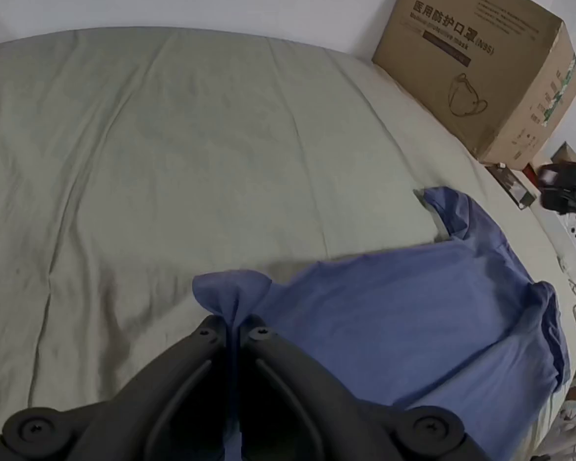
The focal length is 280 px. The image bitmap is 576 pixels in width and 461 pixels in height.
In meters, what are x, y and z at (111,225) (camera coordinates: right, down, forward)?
(-0.163, -0.002, 0.224)

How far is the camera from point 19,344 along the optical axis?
13.4 cm

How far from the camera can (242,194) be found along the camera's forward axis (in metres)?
0.302

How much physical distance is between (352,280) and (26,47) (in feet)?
2.779

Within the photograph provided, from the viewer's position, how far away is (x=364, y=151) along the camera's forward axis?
45.0 centimetres

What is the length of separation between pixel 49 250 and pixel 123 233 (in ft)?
0.238

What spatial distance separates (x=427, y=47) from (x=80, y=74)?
3.275 ft

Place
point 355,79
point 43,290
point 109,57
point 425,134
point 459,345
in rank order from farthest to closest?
point 355,79 > point 425,134 > point 109,57 > point 459,345 > point 43,290

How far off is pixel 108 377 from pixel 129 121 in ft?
1.029

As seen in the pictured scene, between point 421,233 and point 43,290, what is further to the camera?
point 421,233

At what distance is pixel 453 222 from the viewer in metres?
0.399

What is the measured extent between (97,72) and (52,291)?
42.2 cm

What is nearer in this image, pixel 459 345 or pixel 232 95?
pixel 459 345

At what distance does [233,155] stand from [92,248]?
0.202 meters

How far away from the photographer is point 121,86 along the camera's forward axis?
0.357 metres

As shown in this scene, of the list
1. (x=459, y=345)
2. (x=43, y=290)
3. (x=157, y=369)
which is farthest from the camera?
(x=459, y=345)

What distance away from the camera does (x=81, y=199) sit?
22.5 centimetres

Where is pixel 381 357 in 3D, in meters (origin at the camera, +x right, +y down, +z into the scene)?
(0.089, 0.116, 0.235)

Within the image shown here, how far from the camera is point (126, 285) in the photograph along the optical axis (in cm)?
20.0

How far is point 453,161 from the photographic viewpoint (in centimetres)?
58.6

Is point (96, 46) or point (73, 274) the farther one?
point (96, 46)

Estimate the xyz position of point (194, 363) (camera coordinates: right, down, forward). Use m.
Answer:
(-0.026, 0.040, 0.074)

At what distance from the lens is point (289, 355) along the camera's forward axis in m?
0.080
